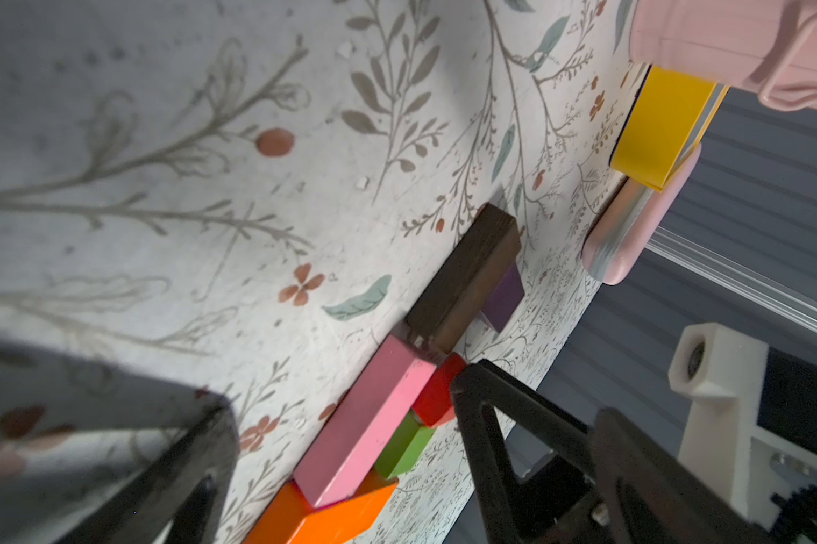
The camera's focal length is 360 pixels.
[request] To grab the orange bar at (293, 522), do I steer left or right? Tell me briefly.
[reply] Should be left.
[request] The purple block at (504, 298), left of the hand or right of it? Answer in a sentence.
[reply] It's right for the purple block at (504, 298).
[request] Please estimate the fingertips' distance from the pink block at (350, 442). I need it in inches. Answer in a sentence.
[reply] The pink block at (350, 442) is 2.1 inches away.
[request] is it lined up with the red block at (433, 406) within 1.2 inches or not
Yes or no?
[reply] No.
